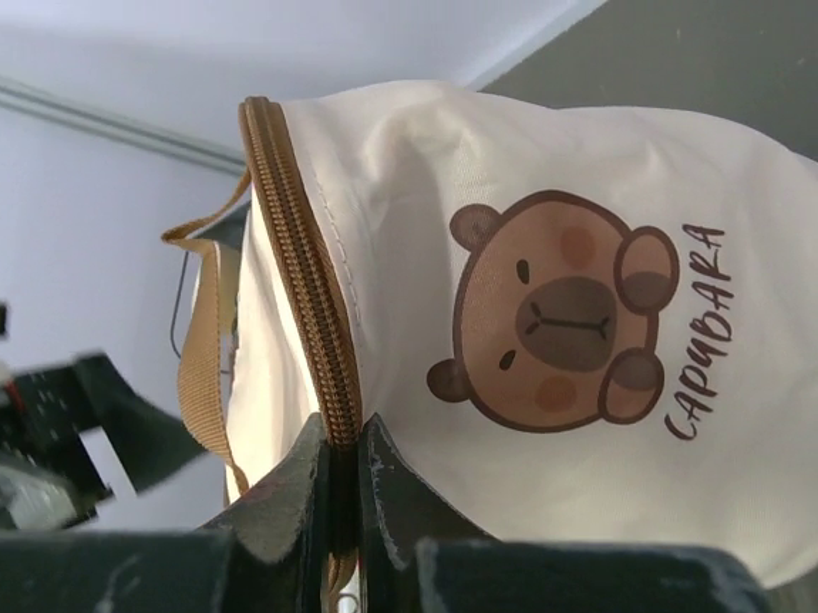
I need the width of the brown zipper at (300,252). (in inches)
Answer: Close to 0.4 inches.
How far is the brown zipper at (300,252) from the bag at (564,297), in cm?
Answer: It's about 8.6 centimetres.
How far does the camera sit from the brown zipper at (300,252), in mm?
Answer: About 120 millimetres from the camera.
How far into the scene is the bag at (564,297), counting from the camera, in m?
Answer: Roughly 0.165 metres from the viewpoint.
